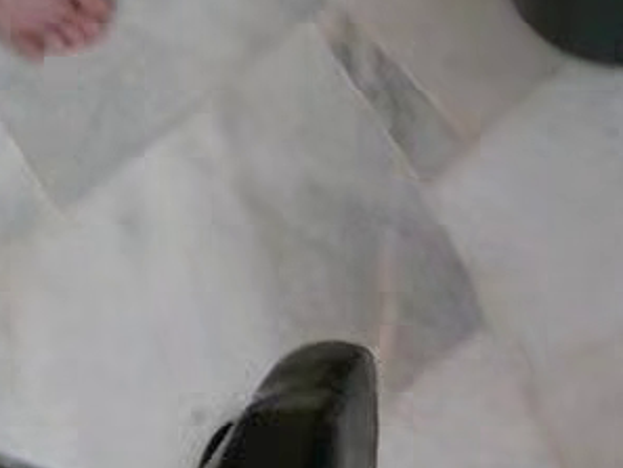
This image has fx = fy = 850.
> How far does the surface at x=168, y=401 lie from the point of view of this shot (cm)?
71.3 cm
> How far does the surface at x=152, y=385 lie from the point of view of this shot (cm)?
72.1 cm
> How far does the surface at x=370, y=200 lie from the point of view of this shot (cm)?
71.3 cm
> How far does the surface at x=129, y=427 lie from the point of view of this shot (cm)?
71.7 cm
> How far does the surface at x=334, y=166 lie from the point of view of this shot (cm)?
73.0 cm
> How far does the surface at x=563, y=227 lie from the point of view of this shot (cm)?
66.1 cm
